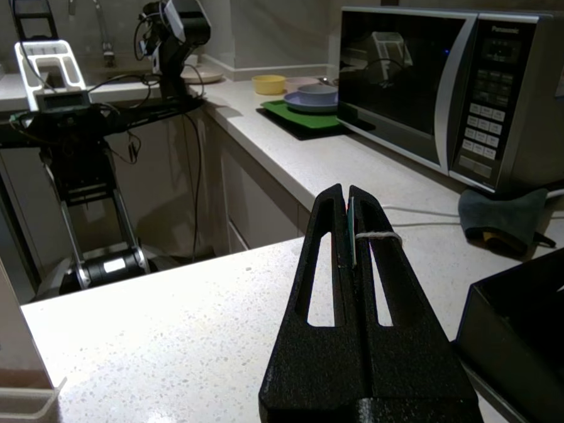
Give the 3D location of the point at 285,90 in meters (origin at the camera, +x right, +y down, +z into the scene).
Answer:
(0.012, -0.394, 1.352)

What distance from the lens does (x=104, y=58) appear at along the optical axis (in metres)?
1.88

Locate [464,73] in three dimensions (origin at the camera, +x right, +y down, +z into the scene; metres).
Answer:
(0.273, -0.207, 0.599)

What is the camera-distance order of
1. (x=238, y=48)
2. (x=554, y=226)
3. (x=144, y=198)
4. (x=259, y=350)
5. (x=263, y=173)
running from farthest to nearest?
(x=144, y=198), (x=238, y=48), (x=263, y=173), (x=554, y=226), (x=259, y=350)

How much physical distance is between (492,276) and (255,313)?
0.24 metres

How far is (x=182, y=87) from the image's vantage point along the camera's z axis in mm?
1341

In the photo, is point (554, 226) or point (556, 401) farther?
point (554, 226)

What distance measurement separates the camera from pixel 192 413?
34.0 centimetres

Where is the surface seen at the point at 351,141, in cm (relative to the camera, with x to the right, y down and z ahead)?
(15.9, -15.7, 92.4)

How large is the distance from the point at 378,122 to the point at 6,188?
139.8 centimetres

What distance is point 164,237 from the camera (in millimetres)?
1801

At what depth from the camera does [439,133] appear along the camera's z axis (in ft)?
2.14

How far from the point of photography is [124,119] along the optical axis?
123.2cm

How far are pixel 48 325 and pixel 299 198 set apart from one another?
1.459 ft

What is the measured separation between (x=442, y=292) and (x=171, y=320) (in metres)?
0.30

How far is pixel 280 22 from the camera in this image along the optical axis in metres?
1.50

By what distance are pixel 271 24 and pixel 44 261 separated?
1302 millimetres

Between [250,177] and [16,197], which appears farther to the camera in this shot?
[16,197]

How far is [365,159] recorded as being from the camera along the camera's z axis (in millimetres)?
831

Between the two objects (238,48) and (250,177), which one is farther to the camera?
(238,48)

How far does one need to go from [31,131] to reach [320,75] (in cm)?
101.4

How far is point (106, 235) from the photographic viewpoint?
1.72 m

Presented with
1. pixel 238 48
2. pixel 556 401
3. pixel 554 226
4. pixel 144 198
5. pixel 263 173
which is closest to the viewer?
pixel 556 401
